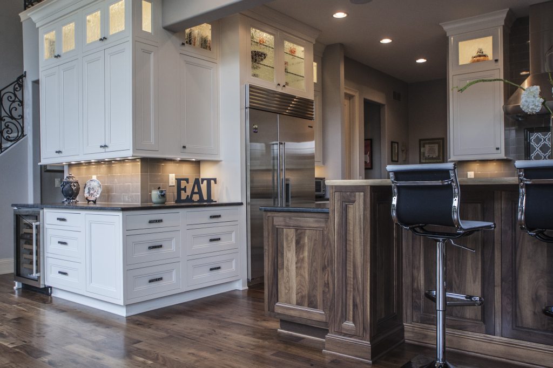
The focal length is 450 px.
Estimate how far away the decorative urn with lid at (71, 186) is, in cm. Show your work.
Edges: (69, 173), (73, 203)
Real size ~ 31.4 cm
Size in the image = sqrt((73 - 69)**2 + (203 - 173)**2) = 30 px
Depth = focal length * real size / size in the image = 450 * 31.4 / 30 = 471.0 cm
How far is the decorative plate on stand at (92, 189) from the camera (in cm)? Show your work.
Edges: (93, 178), (93, 203)
Real size ~ 25.9 cm
Size in the image = 203 - 178 = 25 px
Depth = focal length * real size / size in the image = 450 * 25.9 / 25 = 466.2 cm
